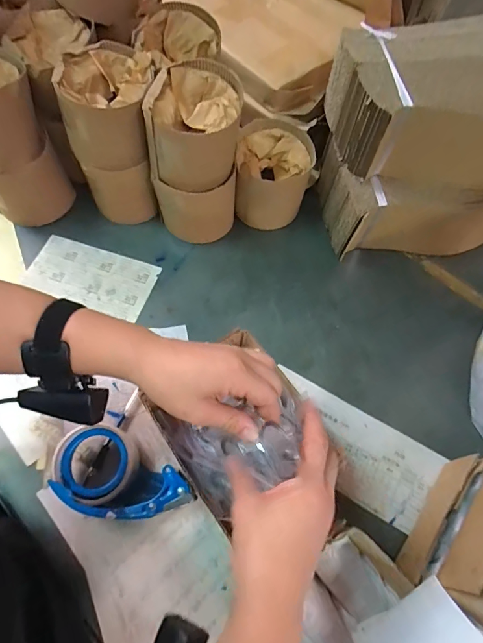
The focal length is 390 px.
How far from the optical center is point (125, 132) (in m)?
0.49

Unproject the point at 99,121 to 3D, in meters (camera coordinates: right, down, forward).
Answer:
(-0.176, -0.248, 0.480)

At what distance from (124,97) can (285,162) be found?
0.24 metres

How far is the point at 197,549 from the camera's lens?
441 millimetres

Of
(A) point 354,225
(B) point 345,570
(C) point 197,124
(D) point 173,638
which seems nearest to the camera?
(D) point 173,638

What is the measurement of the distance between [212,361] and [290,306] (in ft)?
0.95

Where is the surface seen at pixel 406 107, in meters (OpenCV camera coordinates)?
(0.192, -0.250, 0.453)

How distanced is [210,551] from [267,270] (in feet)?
1.24

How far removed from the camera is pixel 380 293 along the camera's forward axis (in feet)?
1.88

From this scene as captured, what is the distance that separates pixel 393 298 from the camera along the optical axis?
567 mm

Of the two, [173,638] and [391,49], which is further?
[391,49]

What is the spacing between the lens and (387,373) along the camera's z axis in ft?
1.74

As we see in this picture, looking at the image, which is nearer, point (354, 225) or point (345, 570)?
point (345, 570)

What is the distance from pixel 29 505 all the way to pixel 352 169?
0.59m

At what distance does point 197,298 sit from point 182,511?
0.28 meters

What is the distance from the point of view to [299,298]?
57.7cm

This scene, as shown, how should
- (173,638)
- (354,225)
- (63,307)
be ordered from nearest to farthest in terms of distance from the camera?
1. (173,638)
2. (63,307)
3. (354,225)

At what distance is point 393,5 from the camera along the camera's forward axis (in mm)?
611

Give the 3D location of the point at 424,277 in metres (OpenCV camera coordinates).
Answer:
(0.275, -0.066, 0.586)

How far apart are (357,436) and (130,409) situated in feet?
0.96

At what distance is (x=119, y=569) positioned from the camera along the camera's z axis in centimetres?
42.9

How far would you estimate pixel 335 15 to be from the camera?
26.83 inches

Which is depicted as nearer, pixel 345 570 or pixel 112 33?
pixel 345 570
